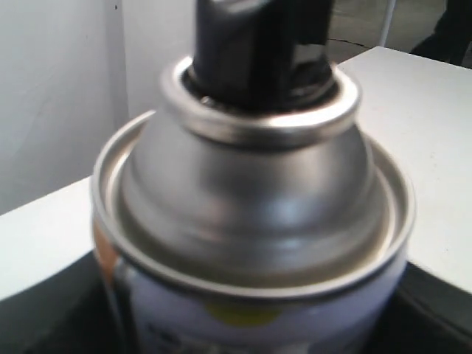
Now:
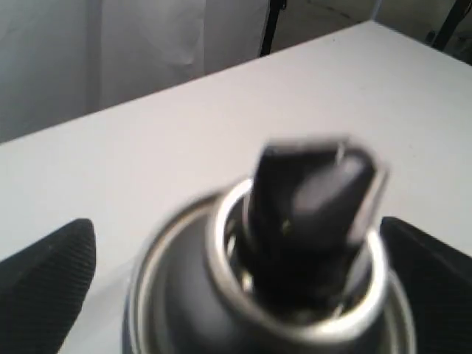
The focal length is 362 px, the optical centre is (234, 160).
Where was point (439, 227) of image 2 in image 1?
[468, 237]
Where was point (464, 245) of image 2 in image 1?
out of view
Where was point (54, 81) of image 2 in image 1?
[88, 141]
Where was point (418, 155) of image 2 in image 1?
[439, 168]
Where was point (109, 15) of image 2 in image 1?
[132, 76]
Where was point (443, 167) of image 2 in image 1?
[467, 177]
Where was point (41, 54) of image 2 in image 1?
[75, 119]
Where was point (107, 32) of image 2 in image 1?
[132, 92]
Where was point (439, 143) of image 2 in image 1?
[460, 154]
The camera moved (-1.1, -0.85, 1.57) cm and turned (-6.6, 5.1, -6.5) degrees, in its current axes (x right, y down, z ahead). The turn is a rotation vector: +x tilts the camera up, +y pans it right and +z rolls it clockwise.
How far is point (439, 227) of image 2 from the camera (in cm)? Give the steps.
In image 1: (468, 237)
Lens distortion: small
Without the rotation = (468, 237) rotated by (6.6, -5.1, 6.5) degrees = (414, 214)
Disparity in x = 414 - 439 = -25 px
Pixels from centre = 414 - 234 = 180 px
Depth = (focal length × move right - pixels from centre × move ahead) / disparity = (362 × (-1.1) - 180 × 1.57) / (-25) = (-398.2 - 282.6) / (-25) = -680.8 / (-25) = 27.2 cm
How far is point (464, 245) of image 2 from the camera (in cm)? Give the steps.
In image 1: out of view, so can't triangulate
Depth by eye ≈ 26.8 cm
